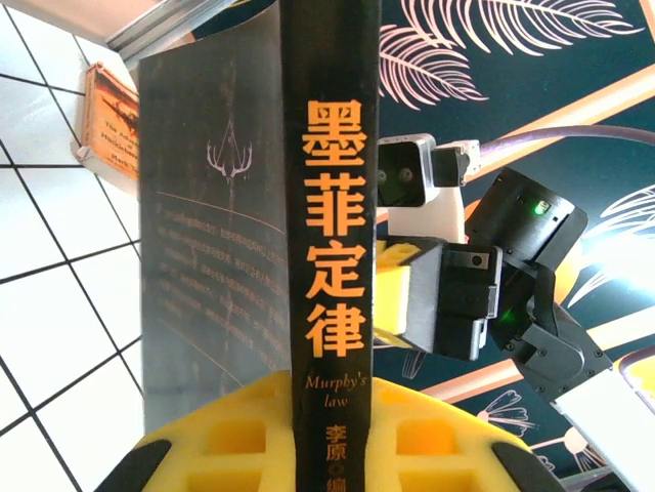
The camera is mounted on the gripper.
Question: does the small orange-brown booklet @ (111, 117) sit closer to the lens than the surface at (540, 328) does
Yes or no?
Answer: No

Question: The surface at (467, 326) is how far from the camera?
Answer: 227 mm

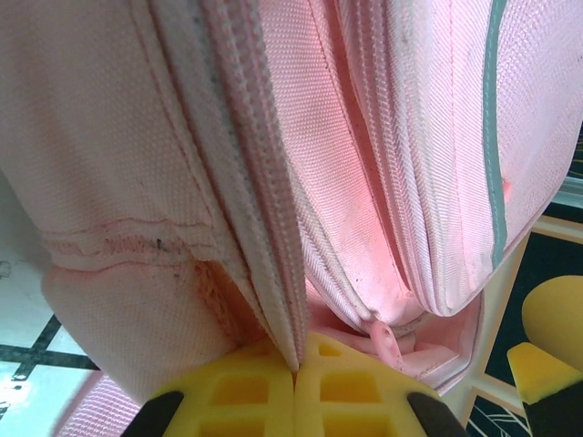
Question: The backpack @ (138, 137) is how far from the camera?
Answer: 57 mm

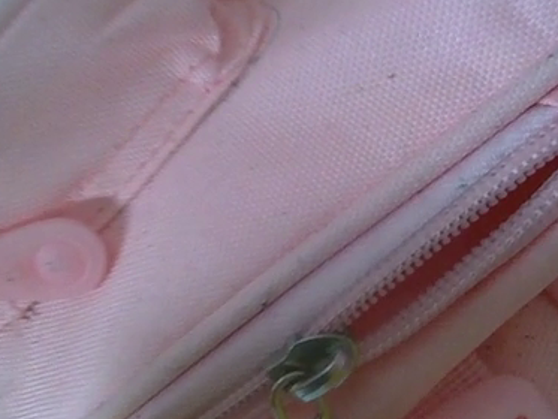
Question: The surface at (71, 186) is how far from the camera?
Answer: 108 mm

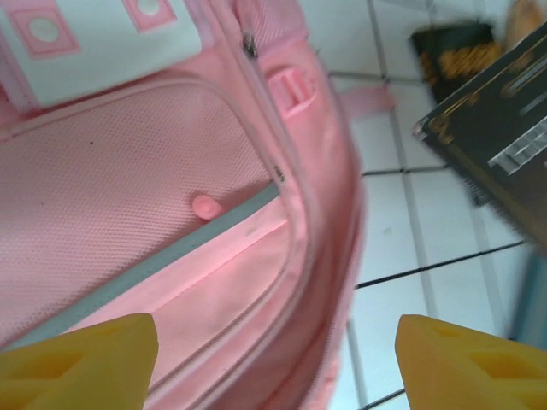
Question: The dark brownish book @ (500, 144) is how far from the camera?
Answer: 191 mm

